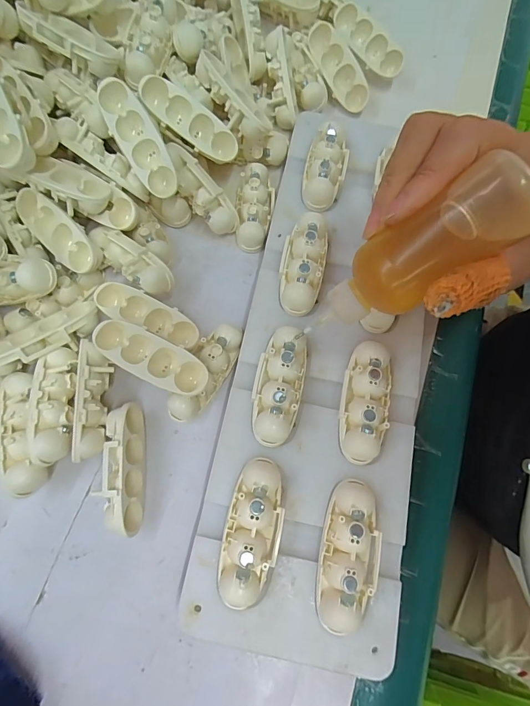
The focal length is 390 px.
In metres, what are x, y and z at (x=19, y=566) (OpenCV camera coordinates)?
(-0.123, 0.107, 0.195)

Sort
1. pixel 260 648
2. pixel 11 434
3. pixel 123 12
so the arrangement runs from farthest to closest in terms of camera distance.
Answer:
pixel 123 12 > pixel 11 434 > pixel 260 648

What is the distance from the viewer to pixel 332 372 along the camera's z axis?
0.21m

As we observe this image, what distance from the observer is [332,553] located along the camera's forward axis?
18.0cm

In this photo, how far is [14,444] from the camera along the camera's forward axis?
0.19 metres

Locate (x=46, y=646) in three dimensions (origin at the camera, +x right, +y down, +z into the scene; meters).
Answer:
(-0.104, 0.140, 0.186)

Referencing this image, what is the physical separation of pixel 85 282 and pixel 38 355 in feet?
0.17

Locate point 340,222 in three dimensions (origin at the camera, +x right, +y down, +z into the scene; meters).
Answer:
(0.047, -0.081, 0.243)

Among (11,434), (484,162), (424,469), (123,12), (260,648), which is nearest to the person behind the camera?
(484,162)

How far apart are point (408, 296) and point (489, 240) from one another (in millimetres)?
35

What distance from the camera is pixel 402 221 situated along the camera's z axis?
156mm

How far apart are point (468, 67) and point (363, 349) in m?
0.28

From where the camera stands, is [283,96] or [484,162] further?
[283,96]

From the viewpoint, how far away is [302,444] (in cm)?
20.1

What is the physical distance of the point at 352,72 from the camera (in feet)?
0.92

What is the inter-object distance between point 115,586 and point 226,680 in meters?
0.07

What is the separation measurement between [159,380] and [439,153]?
0.523 feet

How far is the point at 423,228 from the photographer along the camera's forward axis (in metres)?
0.15

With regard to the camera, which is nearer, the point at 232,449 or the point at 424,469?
the point at 232,449

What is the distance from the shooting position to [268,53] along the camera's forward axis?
0.27m

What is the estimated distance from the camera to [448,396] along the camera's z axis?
234mm

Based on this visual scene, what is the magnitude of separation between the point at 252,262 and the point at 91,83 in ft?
0.47

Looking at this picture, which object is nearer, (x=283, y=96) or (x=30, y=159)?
(x=30, y=159)
